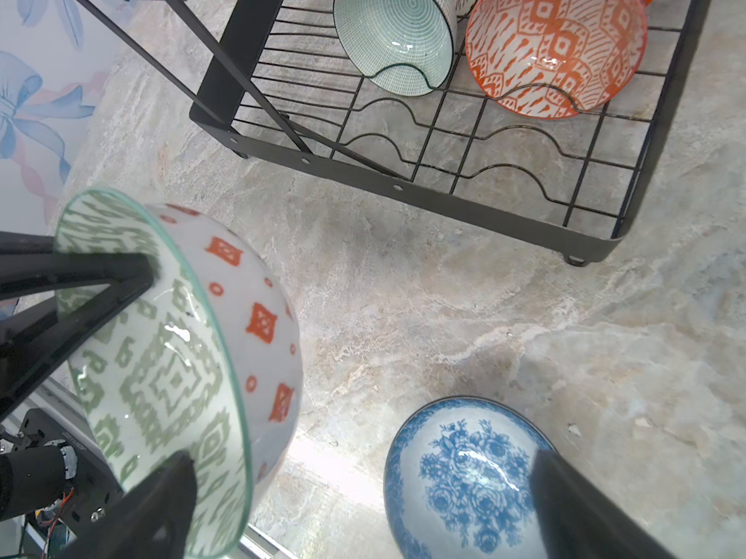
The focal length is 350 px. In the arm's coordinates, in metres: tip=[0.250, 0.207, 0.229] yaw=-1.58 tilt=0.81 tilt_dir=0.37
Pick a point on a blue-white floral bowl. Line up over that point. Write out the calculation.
Blue-white floral bowl: pixel (465, 478)
Where the gripper would land: (446, 410)
Gap right in the picture: about 0.006 m
Gap up in the picture: about -0.049 m
Picture right, in the arm's axes = (cos(yaw), sin(yaw)) = (cos(-1.58), sin(-1.58)) = (-0.009, -1.000)
Picture up, in the arm's axes = (-sin(yaw), cos(yaw)) = (1.000, -0.009)
Move = gap right * picture right + gap up * picture up = 0.006 * (-0.009, -1.000) + (-0.049) * (1.000, -0.009) = (-0.049, -0.006) m
New position = tip + move = (0.250, 0.207) + (-0.049, -0.006) = (0.201, 0.201) m
Distance to move = sqrt((-0.049)^2 + (-0.006)^2) = 0.049 m
Lined up already (within 0.02 m)? 0.049 >= 0.02, so no
